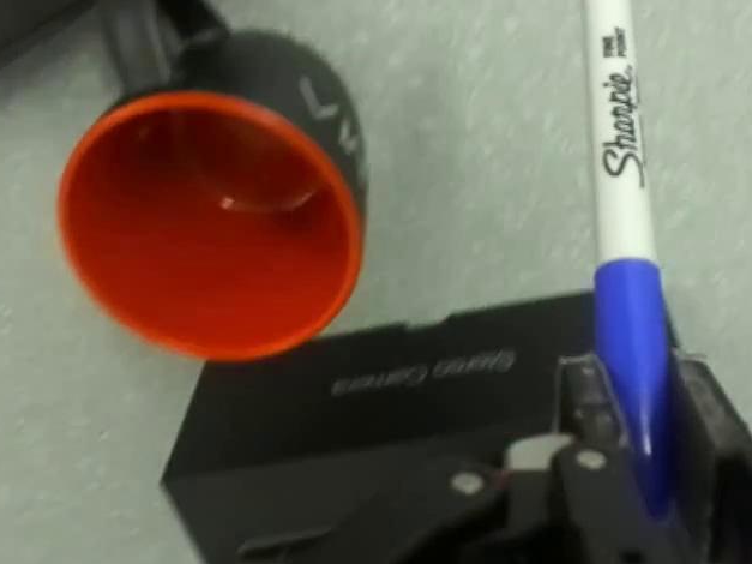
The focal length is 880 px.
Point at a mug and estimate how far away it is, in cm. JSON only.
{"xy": [211, 183], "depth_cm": 31.8}
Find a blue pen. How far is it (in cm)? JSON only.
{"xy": [627, 279], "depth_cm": 16.8}
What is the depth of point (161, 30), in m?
0.24
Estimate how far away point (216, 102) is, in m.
0.22
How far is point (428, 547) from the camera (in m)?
0.11
